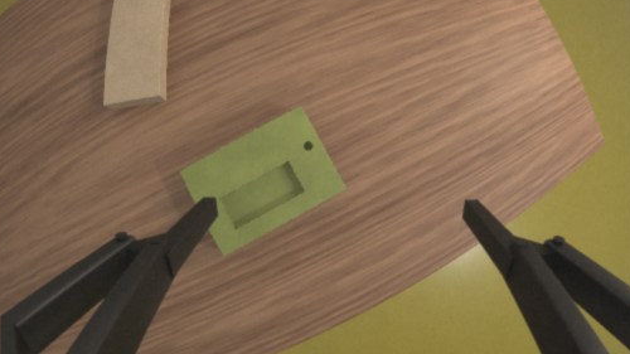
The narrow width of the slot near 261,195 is 34 millimeters.
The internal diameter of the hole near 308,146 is 9 millimeters.
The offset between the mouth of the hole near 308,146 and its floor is 7 millimeters.
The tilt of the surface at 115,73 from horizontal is 0°.
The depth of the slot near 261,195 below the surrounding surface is 7 millimeters.
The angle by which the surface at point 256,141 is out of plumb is 90°.
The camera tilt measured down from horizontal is 85°.
